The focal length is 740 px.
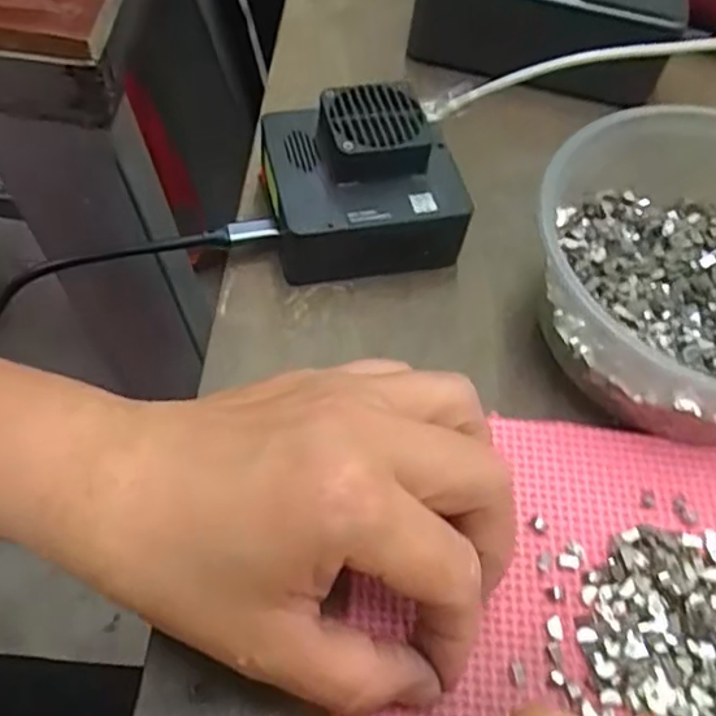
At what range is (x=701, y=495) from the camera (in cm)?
26.4

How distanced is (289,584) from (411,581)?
3.0 centimetres

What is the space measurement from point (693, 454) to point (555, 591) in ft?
0.262

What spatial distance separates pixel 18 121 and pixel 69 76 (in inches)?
2.48

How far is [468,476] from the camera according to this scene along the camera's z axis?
198 mm

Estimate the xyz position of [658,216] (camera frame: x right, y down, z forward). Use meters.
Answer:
(0.127, -0.060, 0.322)

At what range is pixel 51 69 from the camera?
0.460 meters

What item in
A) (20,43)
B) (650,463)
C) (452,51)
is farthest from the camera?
(20,43)

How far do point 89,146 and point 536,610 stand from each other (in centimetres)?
44.1

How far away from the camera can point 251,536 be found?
0.175 meters

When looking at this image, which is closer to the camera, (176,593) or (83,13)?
(176,593)

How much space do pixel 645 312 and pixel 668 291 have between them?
0.063 ft

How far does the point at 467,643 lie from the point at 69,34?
0.423 metres

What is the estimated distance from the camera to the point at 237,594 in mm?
180

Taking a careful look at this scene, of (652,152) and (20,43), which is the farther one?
(20,43)

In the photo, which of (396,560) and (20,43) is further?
(20,43)

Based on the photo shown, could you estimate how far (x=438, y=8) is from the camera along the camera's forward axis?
386 mm

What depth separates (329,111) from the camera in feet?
1.003

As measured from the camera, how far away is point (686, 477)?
0.267 meters

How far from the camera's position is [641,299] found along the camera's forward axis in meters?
0.312

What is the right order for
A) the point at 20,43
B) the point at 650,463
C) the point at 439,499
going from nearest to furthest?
1. the point at 439,499
2. the point at 650,463
3. the point at 20,43

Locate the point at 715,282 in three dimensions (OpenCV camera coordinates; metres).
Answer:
(0.149, -0.031, 0.316)

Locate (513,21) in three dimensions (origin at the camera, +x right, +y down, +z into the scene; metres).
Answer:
(0.080, -0.173, 0.389)
